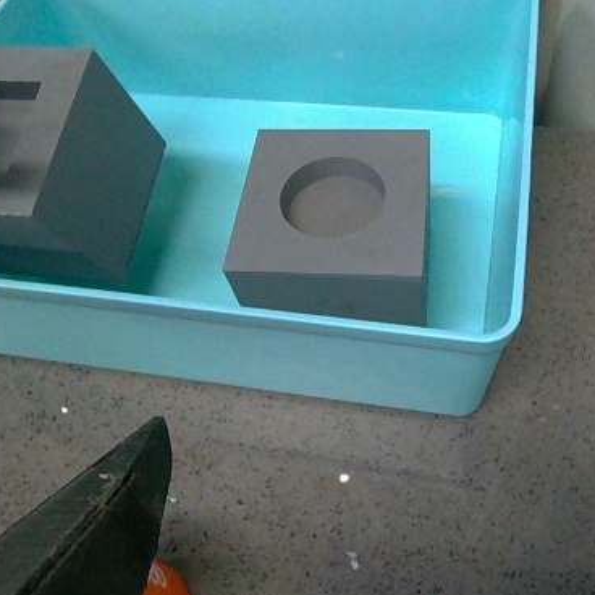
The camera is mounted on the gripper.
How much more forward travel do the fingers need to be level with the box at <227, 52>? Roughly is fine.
38 centimeters

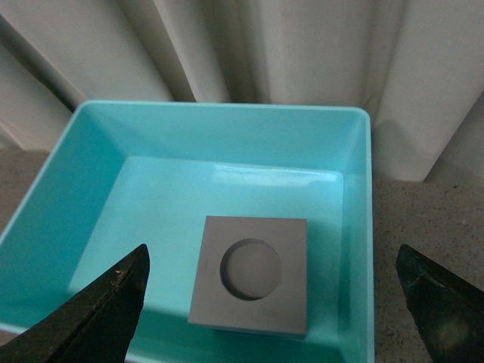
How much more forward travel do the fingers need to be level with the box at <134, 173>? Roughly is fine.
29 centimeters

